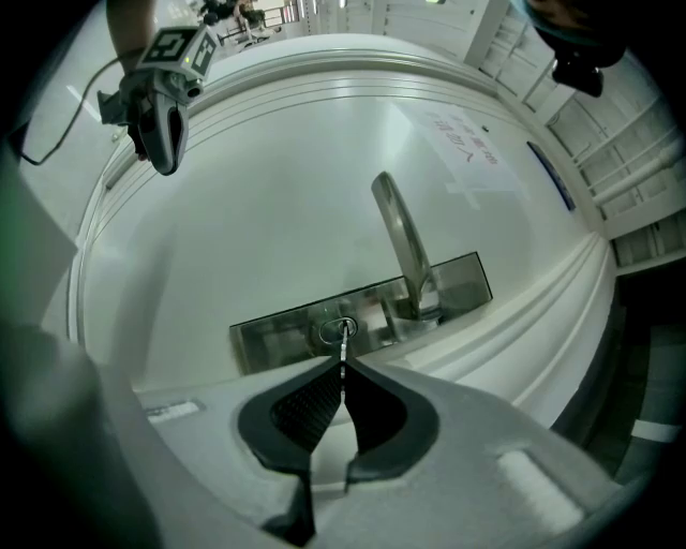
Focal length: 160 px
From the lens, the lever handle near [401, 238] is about 4.9 in away.
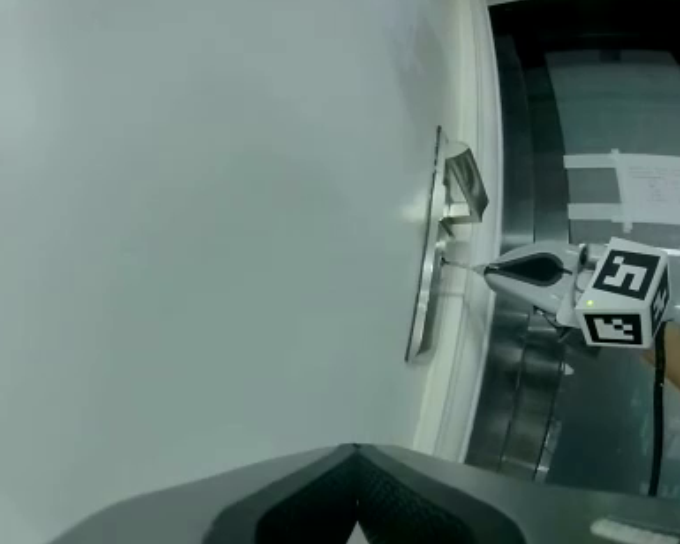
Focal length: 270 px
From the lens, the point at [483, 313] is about 15.4 in away.
